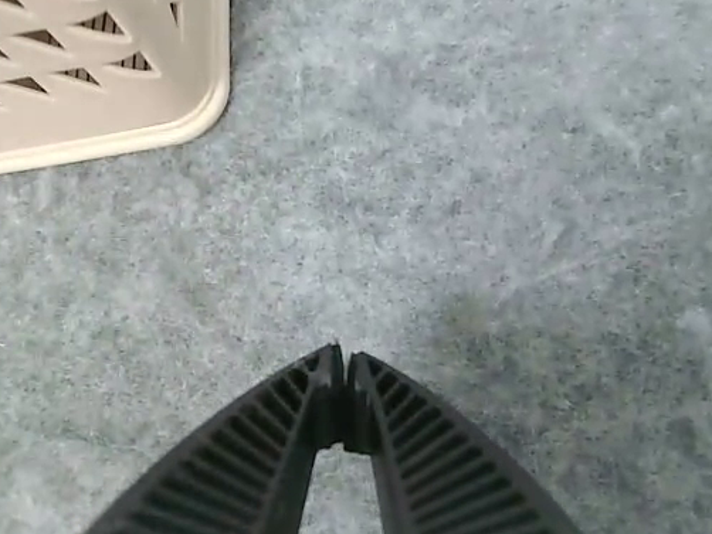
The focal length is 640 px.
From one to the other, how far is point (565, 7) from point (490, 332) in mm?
107

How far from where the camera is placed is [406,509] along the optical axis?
8.8 cm

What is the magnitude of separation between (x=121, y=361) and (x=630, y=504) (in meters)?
0.14

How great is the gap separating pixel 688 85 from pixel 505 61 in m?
0.05

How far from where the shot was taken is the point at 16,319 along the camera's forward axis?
7.84 inches

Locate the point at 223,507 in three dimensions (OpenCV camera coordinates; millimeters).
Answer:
(-18, 33, 90)

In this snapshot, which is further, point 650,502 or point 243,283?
point 243,283

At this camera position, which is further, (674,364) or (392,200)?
(392,200)

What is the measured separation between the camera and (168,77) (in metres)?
0.19

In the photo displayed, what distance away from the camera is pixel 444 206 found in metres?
0.18

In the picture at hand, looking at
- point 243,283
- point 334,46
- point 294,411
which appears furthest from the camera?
point 334,46

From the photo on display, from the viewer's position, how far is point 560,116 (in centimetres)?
18.3

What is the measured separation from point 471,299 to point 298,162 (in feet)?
0.23

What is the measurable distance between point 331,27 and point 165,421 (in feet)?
0.44

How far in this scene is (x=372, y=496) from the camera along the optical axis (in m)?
0.16

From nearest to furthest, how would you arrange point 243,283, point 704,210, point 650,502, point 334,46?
point 650,502 < point 704,210 < point 243,283 < point 334,46

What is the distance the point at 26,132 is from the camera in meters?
0.20

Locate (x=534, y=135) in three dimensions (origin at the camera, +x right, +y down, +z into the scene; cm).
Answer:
(5.2, -3.8, 18.3)

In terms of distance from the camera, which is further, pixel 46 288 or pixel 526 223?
pixel 46 288

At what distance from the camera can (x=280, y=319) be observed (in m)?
0.18

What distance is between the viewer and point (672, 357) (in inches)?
6.03

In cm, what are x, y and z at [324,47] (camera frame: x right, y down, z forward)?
(-1.0, -7.2, 21.0)

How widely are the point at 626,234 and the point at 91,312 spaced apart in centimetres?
15.4
